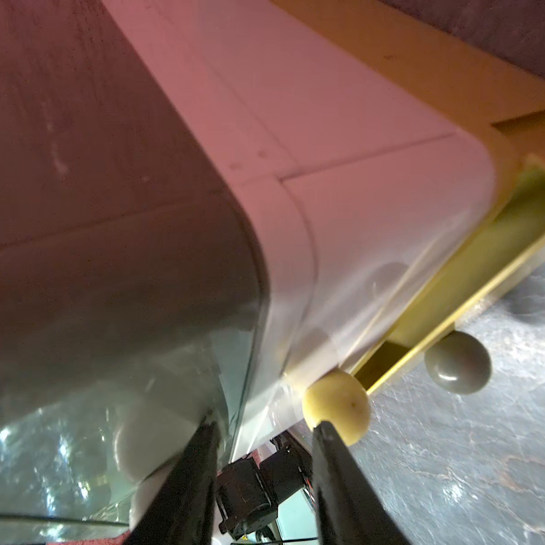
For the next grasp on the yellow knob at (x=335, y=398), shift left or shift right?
right
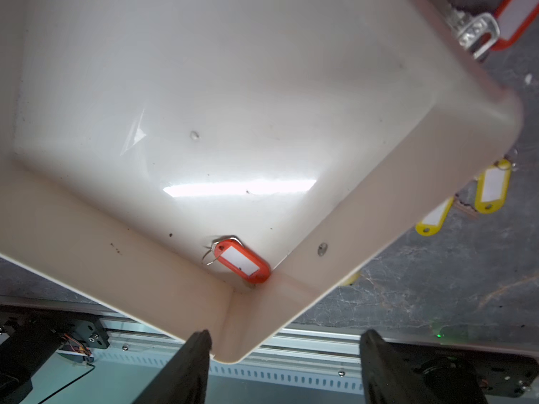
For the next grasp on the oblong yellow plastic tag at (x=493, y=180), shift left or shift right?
right
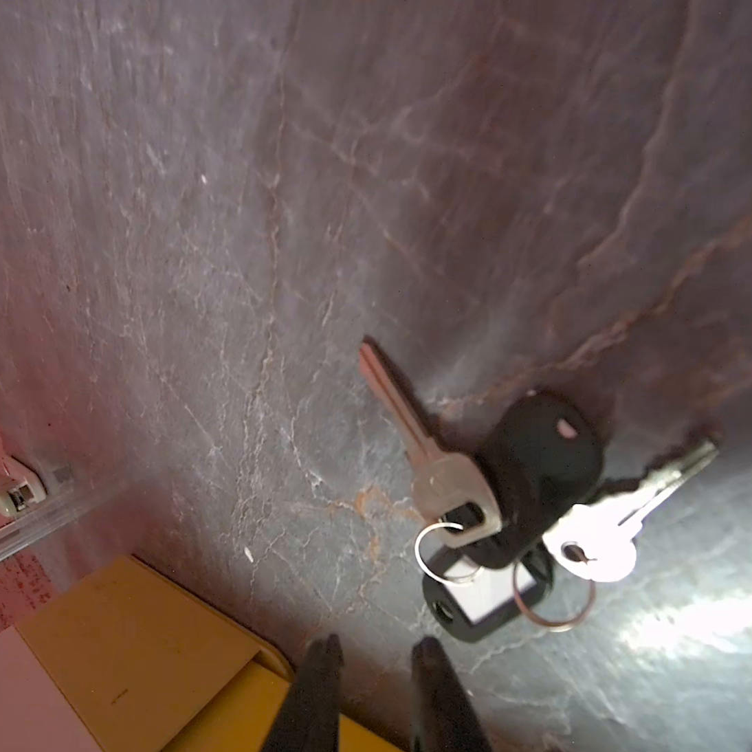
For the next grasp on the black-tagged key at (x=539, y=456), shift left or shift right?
right
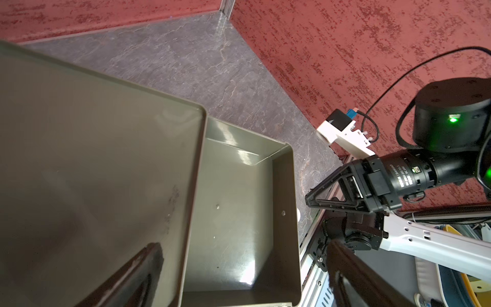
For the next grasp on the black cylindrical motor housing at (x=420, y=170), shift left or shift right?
right
